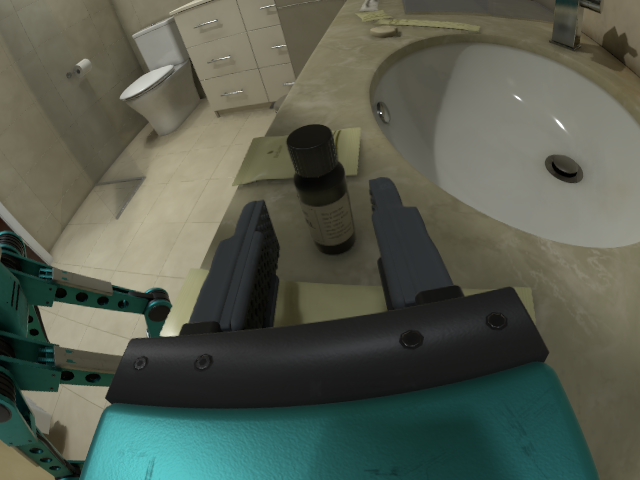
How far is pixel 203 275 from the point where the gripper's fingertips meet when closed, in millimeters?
114

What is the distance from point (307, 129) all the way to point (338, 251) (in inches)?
3.17

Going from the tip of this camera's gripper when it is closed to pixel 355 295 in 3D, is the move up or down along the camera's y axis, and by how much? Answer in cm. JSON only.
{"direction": "down", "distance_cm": 4.3}

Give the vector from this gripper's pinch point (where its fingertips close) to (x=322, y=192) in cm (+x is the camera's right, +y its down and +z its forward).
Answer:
(0.1, -1.3, 1.7)

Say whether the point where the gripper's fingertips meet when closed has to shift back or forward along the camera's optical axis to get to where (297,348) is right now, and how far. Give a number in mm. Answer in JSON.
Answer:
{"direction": "back", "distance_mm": 90}

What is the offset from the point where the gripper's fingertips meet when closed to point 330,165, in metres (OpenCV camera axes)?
(0.005, -0.026, 0.010)

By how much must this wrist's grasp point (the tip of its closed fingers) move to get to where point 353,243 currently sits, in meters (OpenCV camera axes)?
(0.021, 0.014, 0.059)

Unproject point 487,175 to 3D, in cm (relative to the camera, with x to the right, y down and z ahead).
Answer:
(22.7, -8.8, 40.3)

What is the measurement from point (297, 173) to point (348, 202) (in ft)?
0.12

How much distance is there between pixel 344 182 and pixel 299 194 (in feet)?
0.08

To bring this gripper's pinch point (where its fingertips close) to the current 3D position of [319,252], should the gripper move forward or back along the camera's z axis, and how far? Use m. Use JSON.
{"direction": "forward", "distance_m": 0.065}

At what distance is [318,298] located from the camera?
7.47 inches

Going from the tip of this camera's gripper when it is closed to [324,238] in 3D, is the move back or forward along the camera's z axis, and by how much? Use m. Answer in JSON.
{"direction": "forward", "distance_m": 0.046}

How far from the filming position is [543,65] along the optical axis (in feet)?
1.38

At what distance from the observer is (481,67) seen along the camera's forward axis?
0.49m

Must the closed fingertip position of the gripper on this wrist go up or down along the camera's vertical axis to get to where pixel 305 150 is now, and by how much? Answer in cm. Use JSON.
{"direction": "up", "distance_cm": 3.1}

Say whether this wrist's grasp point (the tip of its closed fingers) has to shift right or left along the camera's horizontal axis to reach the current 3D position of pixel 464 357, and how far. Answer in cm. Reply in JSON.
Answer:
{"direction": "right", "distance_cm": 2.5}

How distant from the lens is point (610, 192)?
1.061 feet

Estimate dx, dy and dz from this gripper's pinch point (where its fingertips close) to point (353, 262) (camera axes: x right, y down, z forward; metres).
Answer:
(0.020, 0.026, 0.054)

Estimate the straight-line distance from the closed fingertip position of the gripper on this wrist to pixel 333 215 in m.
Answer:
0.03
